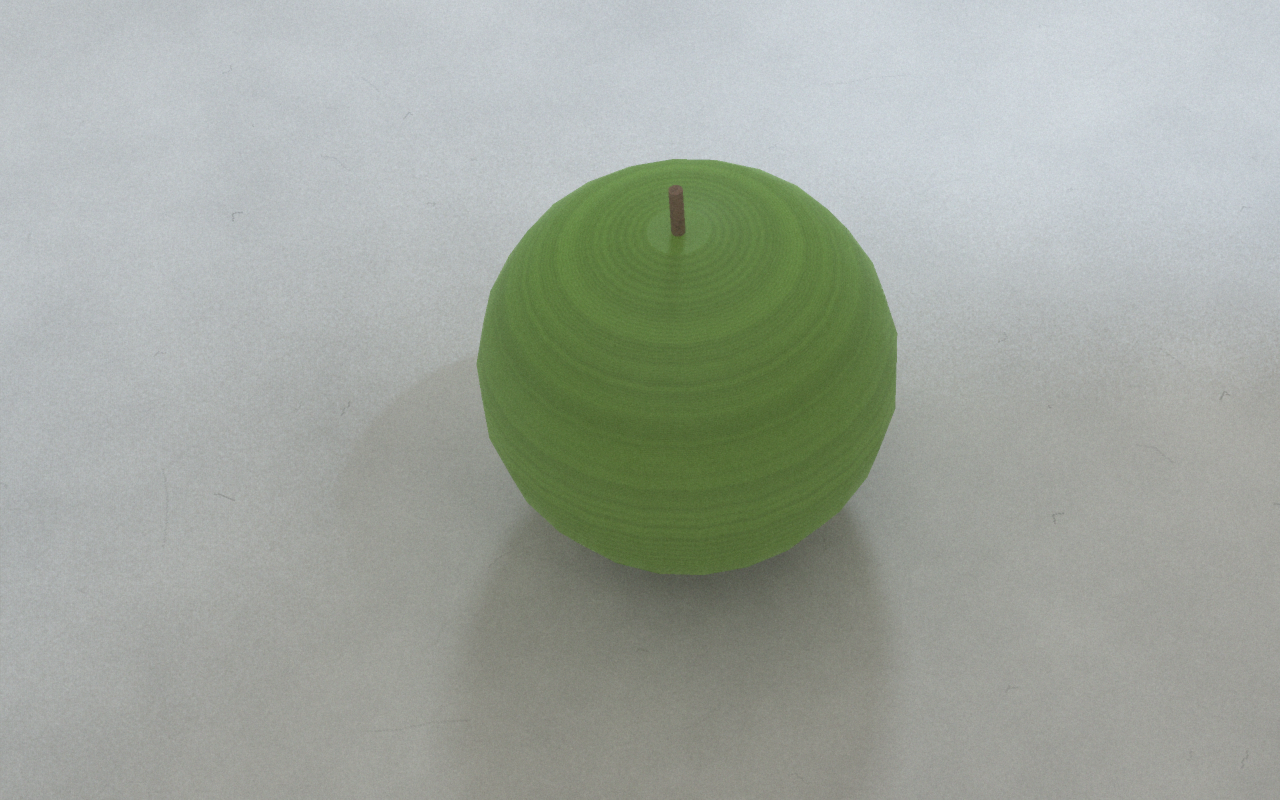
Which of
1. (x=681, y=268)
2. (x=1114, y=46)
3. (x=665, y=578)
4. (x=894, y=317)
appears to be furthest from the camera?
(x=1114, y=46)

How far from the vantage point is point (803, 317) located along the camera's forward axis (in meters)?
0.474

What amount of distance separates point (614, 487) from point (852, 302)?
0.053 metres

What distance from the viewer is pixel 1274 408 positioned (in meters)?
0.537

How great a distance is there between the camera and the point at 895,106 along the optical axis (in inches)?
23.54

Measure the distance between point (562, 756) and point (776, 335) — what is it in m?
0.087

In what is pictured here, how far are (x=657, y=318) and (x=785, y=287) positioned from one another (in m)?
0.023

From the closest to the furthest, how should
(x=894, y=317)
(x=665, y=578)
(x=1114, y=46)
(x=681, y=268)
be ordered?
1. (x=681, y=268)
2. (x=665, y=578)
3. (x=894, y=317)
4. (x=1114, y=46)

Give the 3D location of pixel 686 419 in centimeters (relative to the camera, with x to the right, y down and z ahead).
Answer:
(0.8, 0.3, 46.8)

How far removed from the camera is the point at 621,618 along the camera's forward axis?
20.20 inches

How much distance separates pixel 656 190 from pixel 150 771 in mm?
139

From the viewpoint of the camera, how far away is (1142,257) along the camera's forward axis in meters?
0.565

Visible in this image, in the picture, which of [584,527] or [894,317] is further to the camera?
[894,317]

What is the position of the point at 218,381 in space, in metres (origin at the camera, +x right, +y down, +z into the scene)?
(-0.085, -0.004, 0.558)

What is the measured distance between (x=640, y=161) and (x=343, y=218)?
6.5 cm

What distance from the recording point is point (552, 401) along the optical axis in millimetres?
476

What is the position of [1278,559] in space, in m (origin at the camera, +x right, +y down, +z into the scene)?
(0.119, 0.030, 0.513)

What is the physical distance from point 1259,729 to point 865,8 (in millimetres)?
205

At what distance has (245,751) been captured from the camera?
0.499 meters

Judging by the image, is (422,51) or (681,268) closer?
(681,268)

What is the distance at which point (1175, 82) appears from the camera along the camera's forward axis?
0.598 m

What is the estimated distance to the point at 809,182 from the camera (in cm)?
58.4
